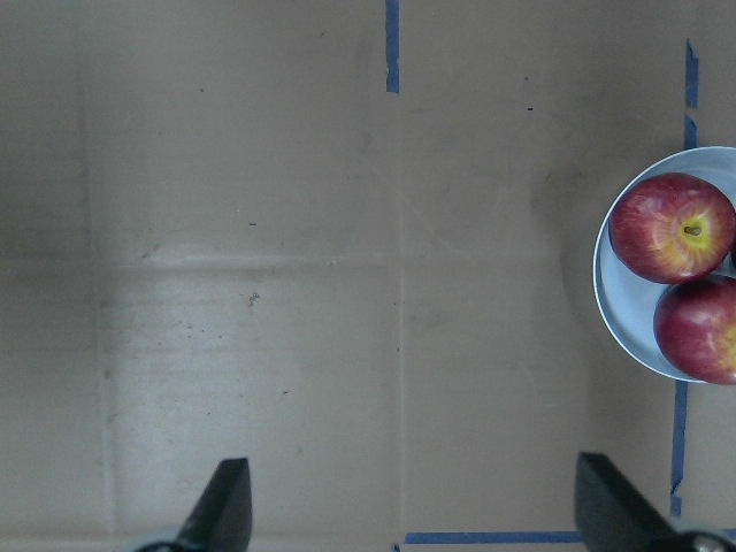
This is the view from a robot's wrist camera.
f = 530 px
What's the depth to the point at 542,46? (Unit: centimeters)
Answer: 41.8 cm.
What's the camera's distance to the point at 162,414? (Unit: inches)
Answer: 17.7 in.
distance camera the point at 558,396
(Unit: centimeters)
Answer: 44.5 cm.
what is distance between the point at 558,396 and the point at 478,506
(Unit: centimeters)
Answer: 11.6 cm.
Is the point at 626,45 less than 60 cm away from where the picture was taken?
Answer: Yes.
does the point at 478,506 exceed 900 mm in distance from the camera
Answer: No.
